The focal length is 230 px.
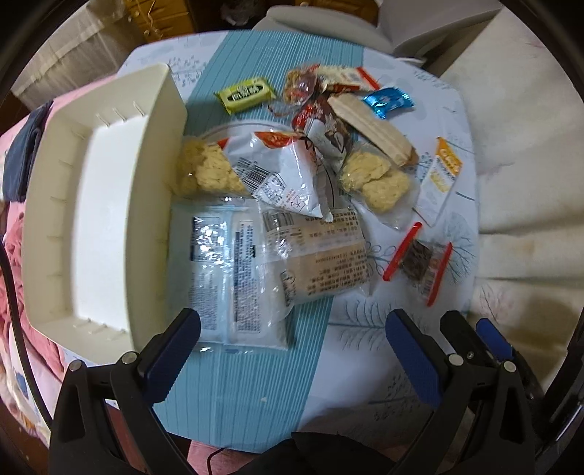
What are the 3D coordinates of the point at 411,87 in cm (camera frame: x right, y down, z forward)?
(20.8, -27.7, 27.2)

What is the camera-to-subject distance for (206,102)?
24.5 centimetres

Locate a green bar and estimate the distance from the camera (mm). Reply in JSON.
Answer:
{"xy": [245, 93], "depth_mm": 232}

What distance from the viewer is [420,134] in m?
0.265

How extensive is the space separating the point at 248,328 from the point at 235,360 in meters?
0.062

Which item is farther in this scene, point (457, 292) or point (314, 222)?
point (457, 292)

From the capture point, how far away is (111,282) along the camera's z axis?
0.237 m

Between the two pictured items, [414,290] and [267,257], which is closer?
[267,257]

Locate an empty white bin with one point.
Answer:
[91, 205]

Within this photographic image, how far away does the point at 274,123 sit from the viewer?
0.801 ft

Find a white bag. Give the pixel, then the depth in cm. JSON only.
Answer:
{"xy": [281, 172], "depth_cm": 18.0}

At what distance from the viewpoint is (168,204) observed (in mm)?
222

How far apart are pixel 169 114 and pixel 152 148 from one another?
0.180 feet

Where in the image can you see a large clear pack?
[234,270]

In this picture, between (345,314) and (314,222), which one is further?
(345,314)

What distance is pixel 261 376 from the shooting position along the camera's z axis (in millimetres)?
240

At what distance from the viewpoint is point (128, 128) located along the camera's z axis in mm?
234

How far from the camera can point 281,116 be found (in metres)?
0.243

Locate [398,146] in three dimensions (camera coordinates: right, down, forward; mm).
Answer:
(130, -123, 231)

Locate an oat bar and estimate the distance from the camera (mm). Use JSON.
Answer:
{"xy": [440, 175], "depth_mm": 258}

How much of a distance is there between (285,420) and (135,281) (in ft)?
0.823

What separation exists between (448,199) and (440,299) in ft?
0.464

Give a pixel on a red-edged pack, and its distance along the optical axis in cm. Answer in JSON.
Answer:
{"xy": [420, 259], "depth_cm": 24.6}
